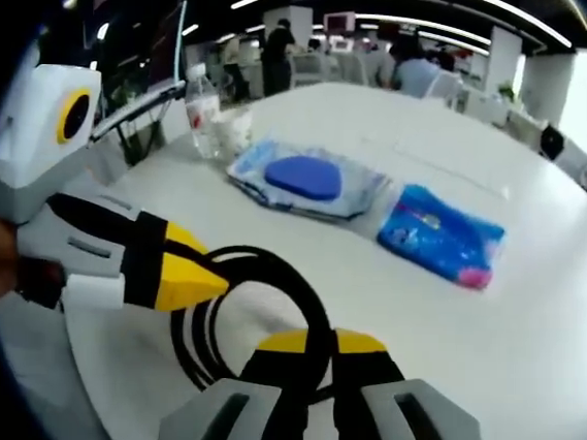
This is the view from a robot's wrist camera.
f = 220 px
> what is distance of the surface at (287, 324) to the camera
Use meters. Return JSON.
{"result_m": 0.161}
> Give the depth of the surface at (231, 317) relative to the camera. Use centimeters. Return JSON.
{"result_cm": 16.9}
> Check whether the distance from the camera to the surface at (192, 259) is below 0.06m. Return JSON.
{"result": false}
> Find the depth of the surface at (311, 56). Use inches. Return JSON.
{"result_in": 82.3}
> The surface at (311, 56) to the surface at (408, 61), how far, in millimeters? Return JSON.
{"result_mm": 1192}
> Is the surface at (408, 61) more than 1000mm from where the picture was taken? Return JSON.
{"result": true}
